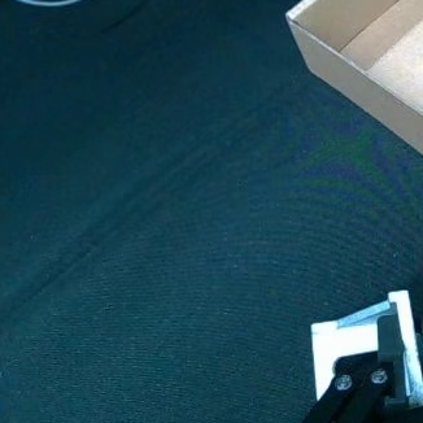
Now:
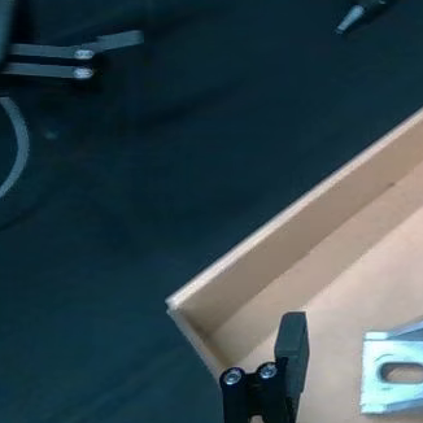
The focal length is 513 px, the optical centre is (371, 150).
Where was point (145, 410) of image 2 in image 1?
[275, 127]
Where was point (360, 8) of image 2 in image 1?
out of view
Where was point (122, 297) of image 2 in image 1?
[235, 54]
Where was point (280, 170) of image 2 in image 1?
out of view
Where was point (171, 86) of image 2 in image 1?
out of view
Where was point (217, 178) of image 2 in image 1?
out of view
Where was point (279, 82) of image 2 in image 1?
out of view
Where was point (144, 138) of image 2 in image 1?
out of view
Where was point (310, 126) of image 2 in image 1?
out of view
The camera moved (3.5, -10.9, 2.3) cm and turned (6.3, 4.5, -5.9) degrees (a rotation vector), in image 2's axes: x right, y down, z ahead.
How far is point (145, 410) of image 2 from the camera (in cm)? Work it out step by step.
Match in image 1: (275, 127)
Lens distortion: small
With the camera's turn undone = (275, 127) rotated by (-6.3, -4.5, 5.9) degrees = (233, 171)
Shift in y = 171 − 410 = -239 px
Pixels from centre = 171 − 150 = 21 px
Depth = (focal length × move down − pixels from centre × move ahead) / shift = (513 × (-10.9) − 21 × 2.3) / (-239) = (-5591.7 − 48.3) / (-239) = -5640 / (-239) = 23.6 cm
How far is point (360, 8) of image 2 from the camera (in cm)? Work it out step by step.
Match in image 1: out of view, so can't triangulate
Estimated depth ≈ 38.7 cm
